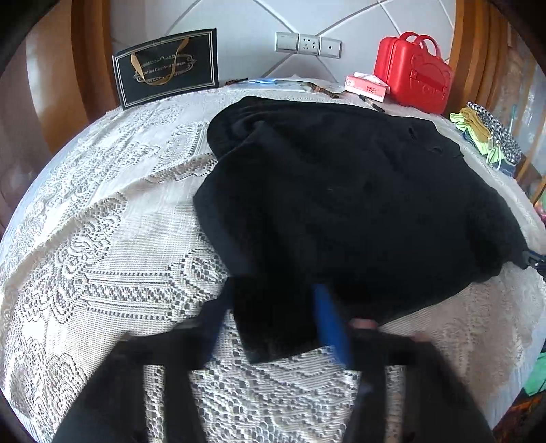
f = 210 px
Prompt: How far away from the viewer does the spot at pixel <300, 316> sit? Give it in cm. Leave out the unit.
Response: 11.4

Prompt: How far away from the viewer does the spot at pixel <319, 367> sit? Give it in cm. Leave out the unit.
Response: 9.8

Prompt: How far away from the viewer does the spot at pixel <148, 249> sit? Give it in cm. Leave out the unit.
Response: 14.2

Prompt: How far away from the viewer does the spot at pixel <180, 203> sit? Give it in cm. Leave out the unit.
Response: 17.3

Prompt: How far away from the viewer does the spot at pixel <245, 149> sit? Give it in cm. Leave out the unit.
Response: 19.6

